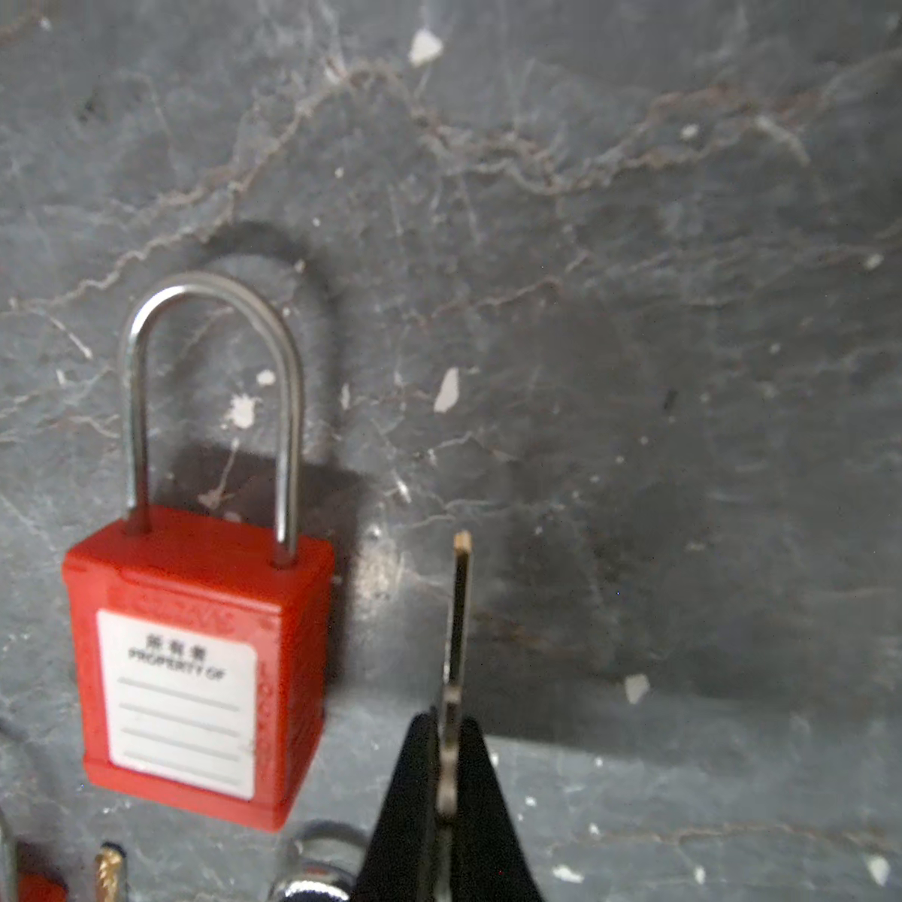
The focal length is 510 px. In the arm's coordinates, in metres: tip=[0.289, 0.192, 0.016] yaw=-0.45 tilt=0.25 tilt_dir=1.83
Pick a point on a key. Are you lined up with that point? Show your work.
Key: pixel (460, 617)
Where the gripper would land: (446, 709)
Error right in the image ≈ 0.003 m
Error up in the image ≈ 0.021 m
Image right, in the arm's axes = (cos(yaw), sin(yaw)) = (cos(-0.45), sin(-0.45)) = (0.900, -0.435)
Image up, in the arm's axes = (-sin(yaw), cos(yaw)) = (0.435, 0.900)
Move = error right × image right + error up × image up = 0.003 × (0.900, -0.435) + 0.021 × (0.435, 0.900) = (0.012, 0.018) m
Target = tip + move = (0.289, 0.192) + (0.012, 0.018) = (0.301, 0.210) m
Distance to move = √(0.012² + 0.018²) = 0.022 m
Lined up (within 0.02 m)? 0.022 ≥ 0.02, so no
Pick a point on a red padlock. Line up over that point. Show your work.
Red padlock: pixel (201, 671)
Where the gripper would land: (446, 709)
Error right in the image ≈ -0.038 m
Error up in the image ≈ 0.018 m
Image right, in the arm's axes = (cos(yaw), sin(yaw)) = (cos(-0.45), sin(-0.45)) = (0.900, -0.435)
Image up, in the arm's axes = (-sin(yaw), cos(yaw)) = (0.435, 0.900)
Move = error right × image right + error up × image up = -0.038 × (0.900, -0.435) + 0.018 × (0.435, 0.900) = (-0.026, 0.033) m
Target = tip + move = (0.289, 0.192) + (-0.026, 0.033) = (0.263, 0.225) m
Distance to move = √((-0.026)² + 0.033²) = 0.042 m
Already lined up (within 0.02 m)? 0.042 ≥ 0.02, so no
